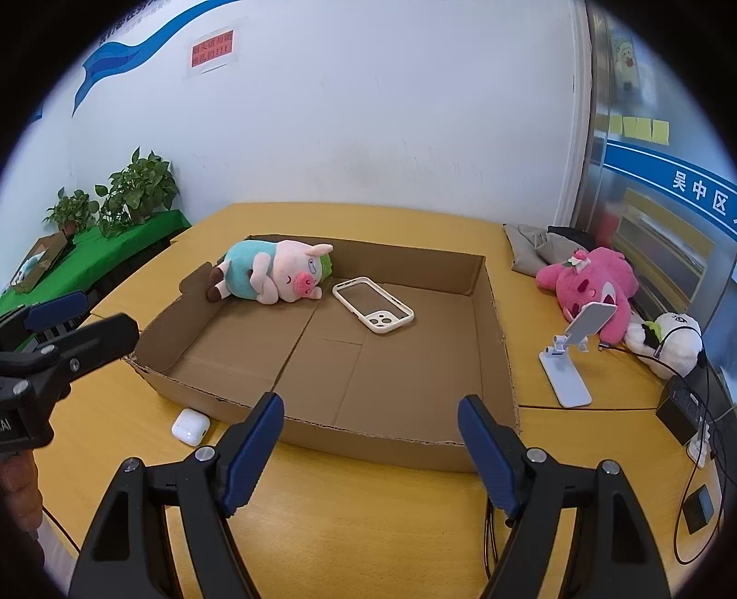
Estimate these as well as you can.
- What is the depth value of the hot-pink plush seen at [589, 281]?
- about 16.2 inches
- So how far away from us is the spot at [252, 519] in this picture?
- about 8.0 inches
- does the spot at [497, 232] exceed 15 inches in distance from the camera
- yes
